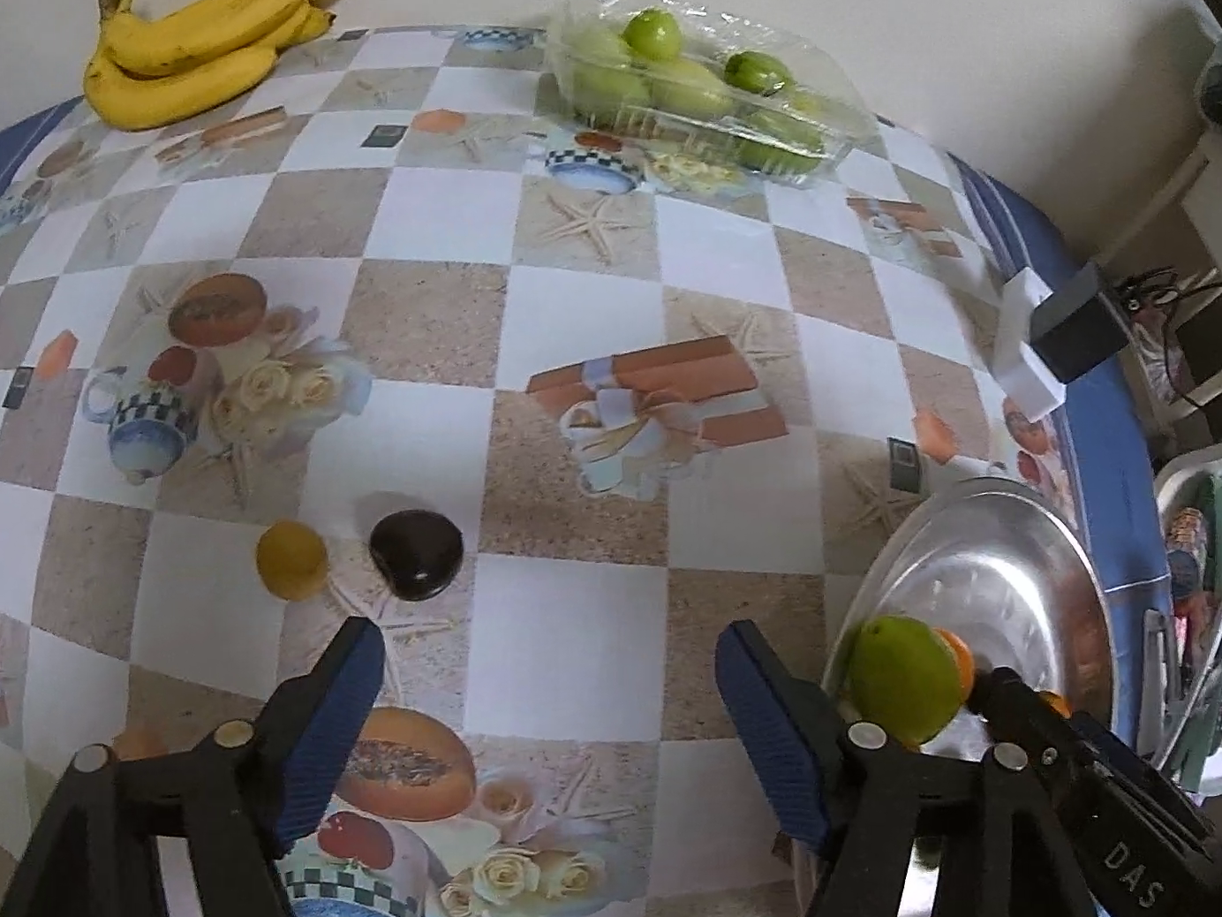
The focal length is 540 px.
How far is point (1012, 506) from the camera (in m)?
0.179
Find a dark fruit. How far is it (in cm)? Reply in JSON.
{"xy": [417, 555], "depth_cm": 16.0}
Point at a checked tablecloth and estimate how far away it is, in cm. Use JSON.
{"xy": [580, 316], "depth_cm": 21.5}
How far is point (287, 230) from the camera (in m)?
0.219
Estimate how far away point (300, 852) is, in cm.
14.0
